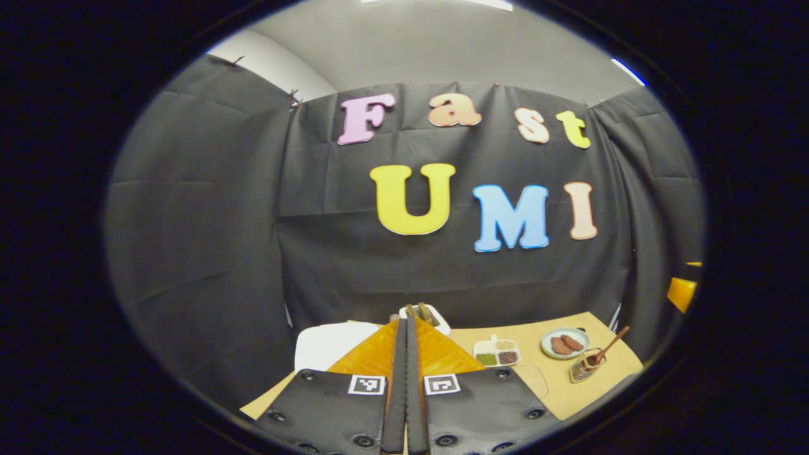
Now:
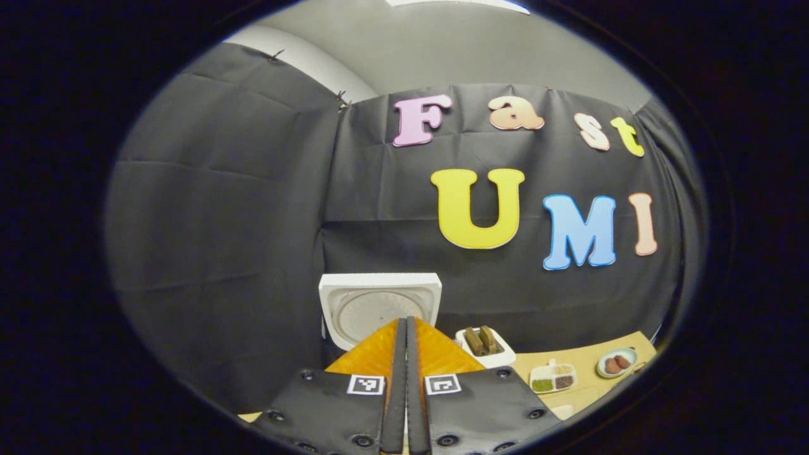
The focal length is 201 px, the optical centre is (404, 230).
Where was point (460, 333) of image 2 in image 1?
[402, 311]
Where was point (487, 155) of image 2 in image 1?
[422, 150]
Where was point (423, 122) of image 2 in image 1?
[366, 121]
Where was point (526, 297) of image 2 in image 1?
[461, 276]
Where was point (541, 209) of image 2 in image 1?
[471, 198]
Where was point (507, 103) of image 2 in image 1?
[447, 101]
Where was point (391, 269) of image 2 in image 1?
[340, 257]
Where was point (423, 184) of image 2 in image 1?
[364, 179]
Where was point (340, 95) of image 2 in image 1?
[292, 93]
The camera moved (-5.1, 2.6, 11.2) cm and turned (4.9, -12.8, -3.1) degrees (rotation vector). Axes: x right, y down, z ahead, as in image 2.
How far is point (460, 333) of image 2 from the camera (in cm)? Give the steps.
Match in image 1: (402, 311)
Lens distortion: too large to triangulate
Depth ≈ 55.2 cm
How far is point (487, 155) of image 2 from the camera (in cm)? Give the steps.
Match in image 1: (422, 150)
Lens distortion: too large to triangulate
Depth ≈ 72.3 cm
